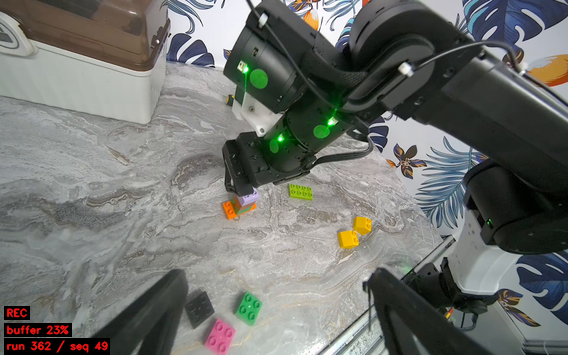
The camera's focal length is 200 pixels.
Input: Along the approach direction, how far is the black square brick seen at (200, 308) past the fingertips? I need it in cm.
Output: ~10.6cm.
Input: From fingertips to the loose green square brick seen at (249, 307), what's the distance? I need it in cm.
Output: ~26.9cm.
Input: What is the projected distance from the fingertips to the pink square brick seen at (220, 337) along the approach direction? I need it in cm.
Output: ~8.6cm.
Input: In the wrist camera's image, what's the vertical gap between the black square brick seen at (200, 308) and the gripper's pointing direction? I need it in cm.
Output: 20.9cm down.
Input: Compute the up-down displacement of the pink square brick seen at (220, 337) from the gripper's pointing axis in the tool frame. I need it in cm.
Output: 23.7cm down.
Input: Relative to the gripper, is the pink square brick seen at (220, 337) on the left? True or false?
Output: True.
